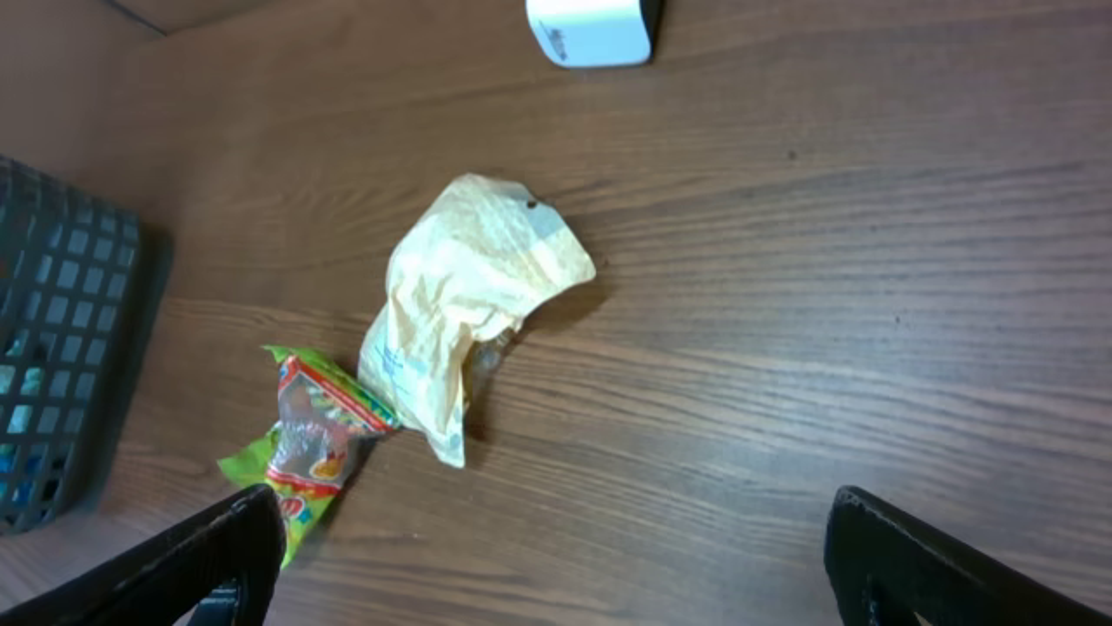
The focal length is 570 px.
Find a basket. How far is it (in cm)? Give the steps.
Pixel: (79, 294)
Endpoints: (81, 193), (81, 496)
Span in the image = 496 - 193 = 303 px
Real span ~ 31.6 cm
Depth = focal length * real span / span in the image = 570 * 31.6 / 303 = 59.4 cm
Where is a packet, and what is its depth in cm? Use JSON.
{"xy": [303, 459], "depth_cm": 41.4}
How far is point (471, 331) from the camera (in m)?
0.384
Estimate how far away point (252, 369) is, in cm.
54.9
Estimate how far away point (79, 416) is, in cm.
57.3
